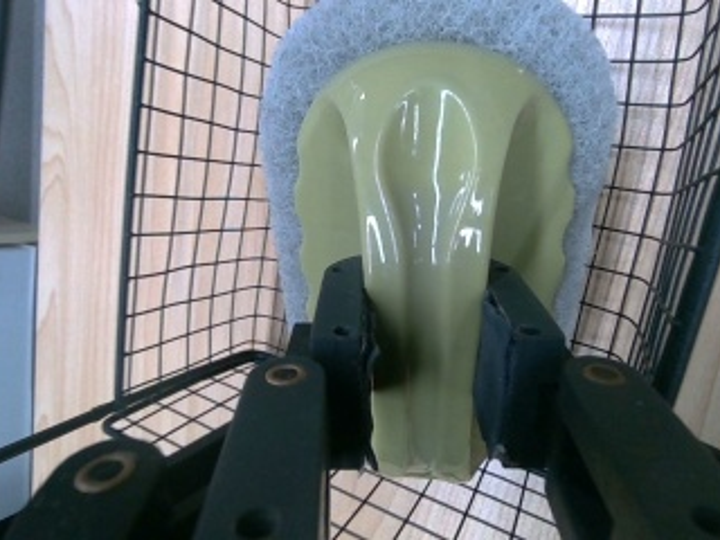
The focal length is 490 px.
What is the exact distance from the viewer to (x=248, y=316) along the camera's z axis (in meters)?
0.229

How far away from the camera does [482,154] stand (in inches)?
3.23

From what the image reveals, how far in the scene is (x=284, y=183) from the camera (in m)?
0.119

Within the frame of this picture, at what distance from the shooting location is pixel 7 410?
1200 mm

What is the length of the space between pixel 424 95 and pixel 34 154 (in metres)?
1.505

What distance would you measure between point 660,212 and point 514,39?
94mm

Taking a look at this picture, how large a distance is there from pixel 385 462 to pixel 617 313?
110 millimetres

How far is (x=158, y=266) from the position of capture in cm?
25.5

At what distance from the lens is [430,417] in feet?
0.301

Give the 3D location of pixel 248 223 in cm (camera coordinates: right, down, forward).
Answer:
(-5.1, -2.1, 22.3)

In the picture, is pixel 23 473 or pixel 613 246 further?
pixel 23 473

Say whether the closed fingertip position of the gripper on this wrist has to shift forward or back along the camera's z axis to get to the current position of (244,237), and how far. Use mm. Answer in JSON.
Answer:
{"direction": "forward", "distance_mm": 111}

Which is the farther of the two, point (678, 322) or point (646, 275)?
point (646, 275)

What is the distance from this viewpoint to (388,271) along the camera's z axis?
87 millimetres

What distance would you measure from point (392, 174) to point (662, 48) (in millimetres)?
119

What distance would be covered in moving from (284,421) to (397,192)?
44 millimetres

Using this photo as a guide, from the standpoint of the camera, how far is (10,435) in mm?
1214

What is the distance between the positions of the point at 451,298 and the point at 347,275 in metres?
0.020

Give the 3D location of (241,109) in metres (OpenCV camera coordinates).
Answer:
(-0.053, -0.072, 0.220)

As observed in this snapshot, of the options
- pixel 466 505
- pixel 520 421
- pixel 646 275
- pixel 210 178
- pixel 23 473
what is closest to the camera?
pixel 520 421

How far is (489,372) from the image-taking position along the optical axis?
84 millimetres

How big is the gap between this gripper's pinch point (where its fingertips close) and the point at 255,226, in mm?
126

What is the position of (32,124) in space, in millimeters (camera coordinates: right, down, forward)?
(-853, -379, 1276)

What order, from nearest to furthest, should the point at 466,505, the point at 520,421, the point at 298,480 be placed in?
the point at 298,480 < the point at 520,421 < the point at 466,505

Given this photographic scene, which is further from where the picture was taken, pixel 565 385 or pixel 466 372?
pixel 466 372

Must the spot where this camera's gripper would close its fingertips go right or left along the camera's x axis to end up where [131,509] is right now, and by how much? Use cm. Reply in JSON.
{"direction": "left", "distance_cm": 3.6}

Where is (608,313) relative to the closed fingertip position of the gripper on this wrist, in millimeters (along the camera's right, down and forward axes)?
(74, 7, 52)
